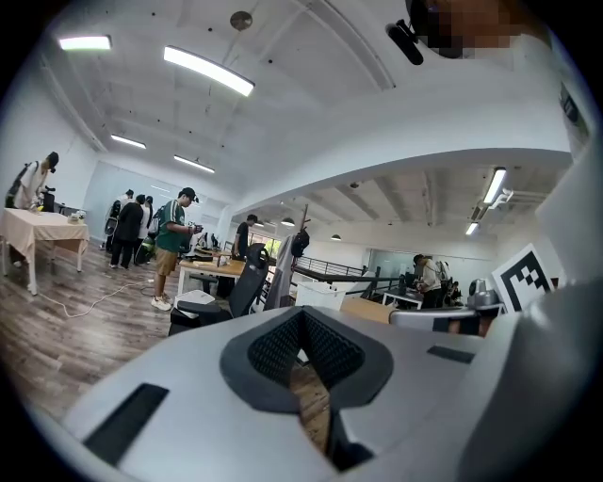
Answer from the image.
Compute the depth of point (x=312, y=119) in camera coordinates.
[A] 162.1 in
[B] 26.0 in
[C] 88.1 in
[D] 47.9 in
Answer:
C
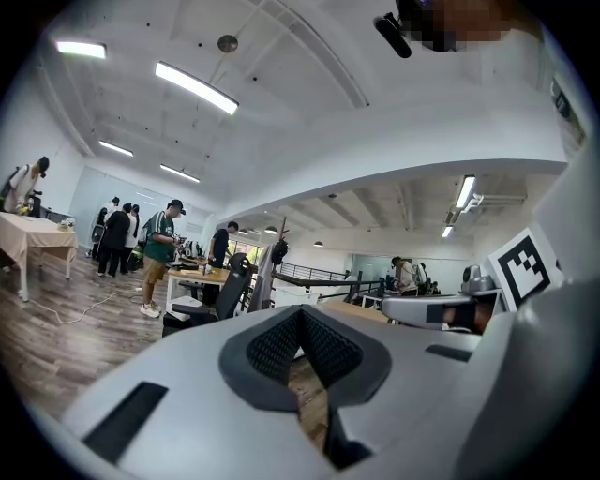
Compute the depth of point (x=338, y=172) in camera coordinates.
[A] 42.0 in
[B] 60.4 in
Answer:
B
